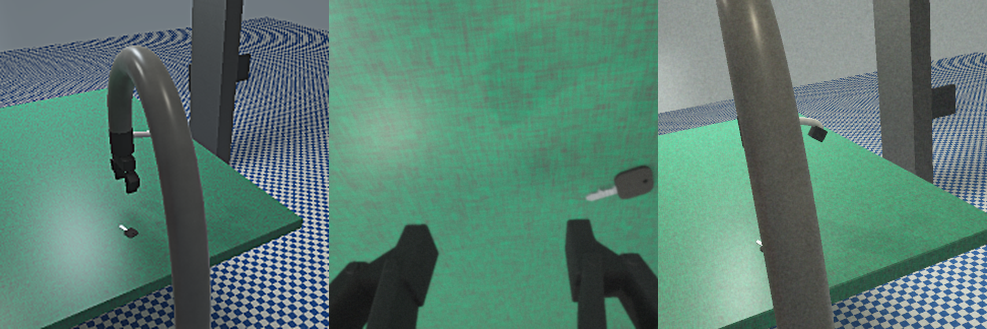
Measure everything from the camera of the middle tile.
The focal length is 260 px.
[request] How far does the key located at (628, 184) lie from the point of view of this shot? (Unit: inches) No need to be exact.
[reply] 7
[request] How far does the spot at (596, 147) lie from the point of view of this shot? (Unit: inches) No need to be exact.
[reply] 7
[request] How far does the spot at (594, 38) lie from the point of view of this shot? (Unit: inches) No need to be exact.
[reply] 5
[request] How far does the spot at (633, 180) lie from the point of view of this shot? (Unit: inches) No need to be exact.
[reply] 7
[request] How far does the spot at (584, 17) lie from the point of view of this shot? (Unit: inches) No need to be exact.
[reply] 5
